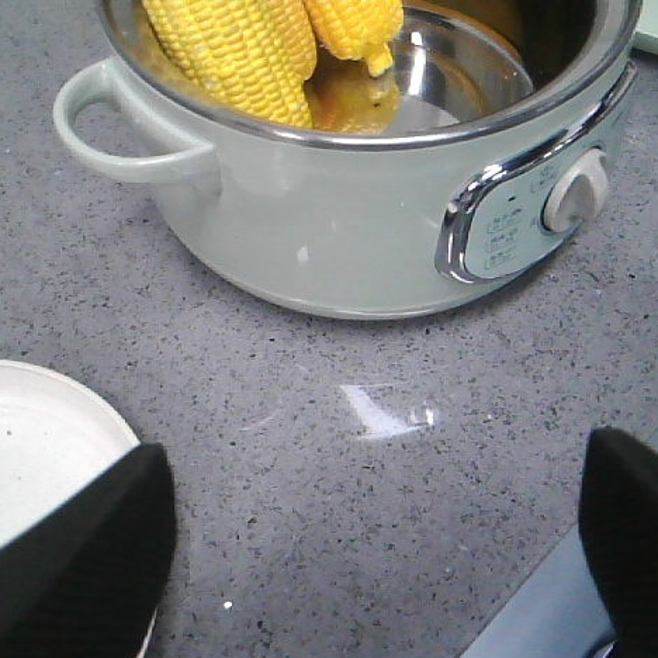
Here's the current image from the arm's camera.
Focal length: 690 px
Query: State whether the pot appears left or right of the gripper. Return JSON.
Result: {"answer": "right"}
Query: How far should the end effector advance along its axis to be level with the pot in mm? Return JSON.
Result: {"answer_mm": 170}
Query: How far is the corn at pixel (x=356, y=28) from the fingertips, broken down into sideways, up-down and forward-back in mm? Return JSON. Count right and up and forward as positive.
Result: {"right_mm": -5, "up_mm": 74, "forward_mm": 275}
